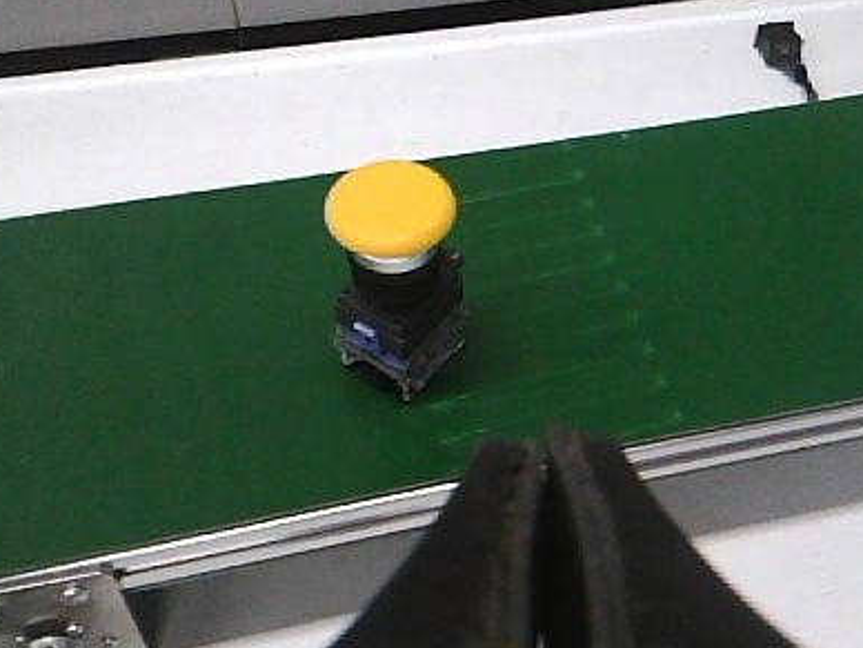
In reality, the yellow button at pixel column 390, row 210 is 37 mm wide.
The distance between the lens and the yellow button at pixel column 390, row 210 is 314 mm.
